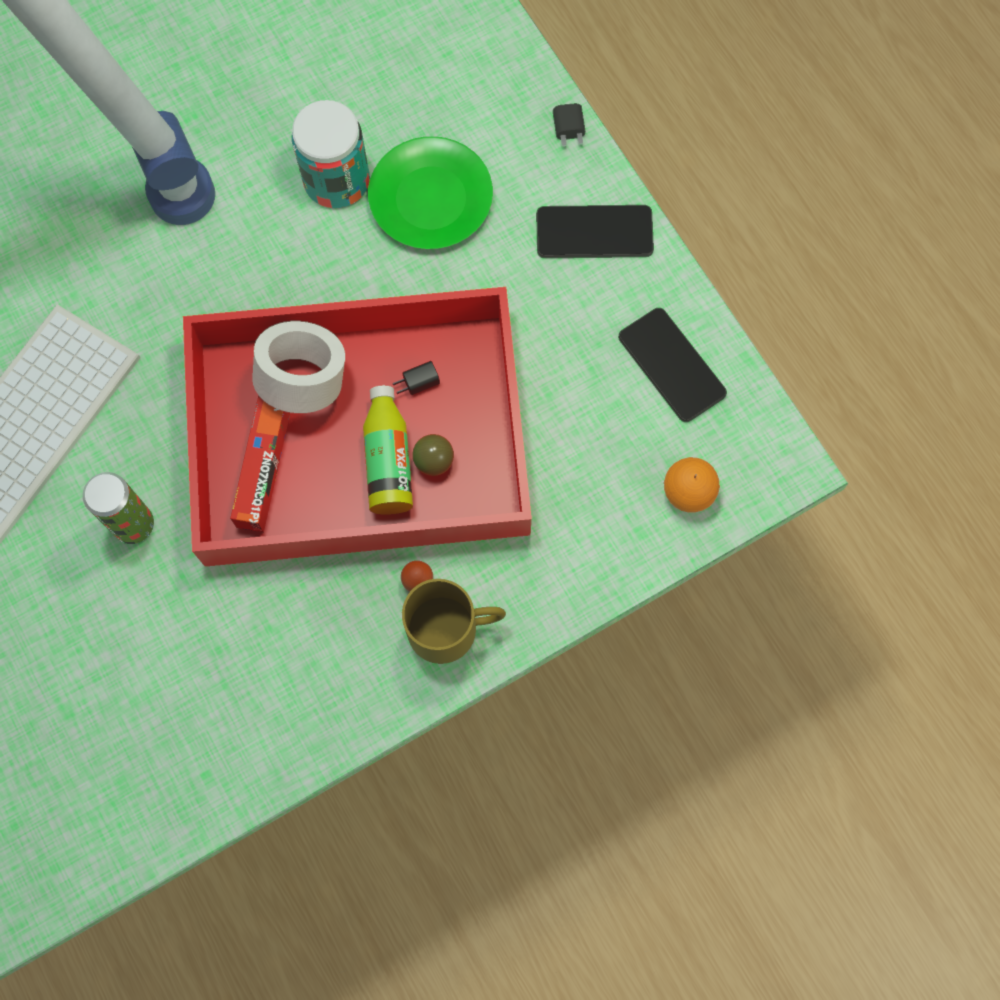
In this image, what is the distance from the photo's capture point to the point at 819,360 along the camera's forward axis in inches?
100.82

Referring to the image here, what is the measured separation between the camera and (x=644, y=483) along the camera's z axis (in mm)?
1805

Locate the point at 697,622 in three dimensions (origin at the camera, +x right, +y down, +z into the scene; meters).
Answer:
(0.330, 0.205, 2.430)

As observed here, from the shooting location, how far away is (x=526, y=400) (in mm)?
1836

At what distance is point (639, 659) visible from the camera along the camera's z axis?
7.915 ft

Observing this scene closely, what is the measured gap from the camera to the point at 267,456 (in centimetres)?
176.7

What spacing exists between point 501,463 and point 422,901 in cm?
85.1

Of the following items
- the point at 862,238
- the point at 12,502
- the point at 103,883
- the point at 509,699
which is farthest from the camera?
the point at 862,238

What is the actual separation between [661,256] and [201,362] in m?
0.606

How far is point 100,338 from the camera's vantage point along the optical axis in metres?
1.847

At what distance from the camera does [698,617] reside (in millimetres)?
2432

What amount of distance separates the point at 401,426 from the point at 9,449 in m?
0.488

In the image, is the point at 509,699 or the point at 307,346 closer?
the point at 307,346

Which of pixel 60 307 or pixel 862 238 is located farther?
pixel 862 238

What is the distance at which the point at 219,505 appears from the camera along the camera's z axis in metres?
1.796

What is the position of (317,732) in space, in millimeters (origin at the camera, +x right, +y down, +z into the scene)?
(-216, 275, 1720)

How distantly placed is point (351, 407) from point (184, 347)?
217mm

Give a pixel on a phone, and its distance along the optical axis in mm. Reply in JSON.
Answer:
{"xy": [672, 364], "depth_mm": 1840}

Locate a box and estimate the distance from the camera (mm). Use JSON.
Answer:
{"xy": [259, 467], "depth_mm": 1764}
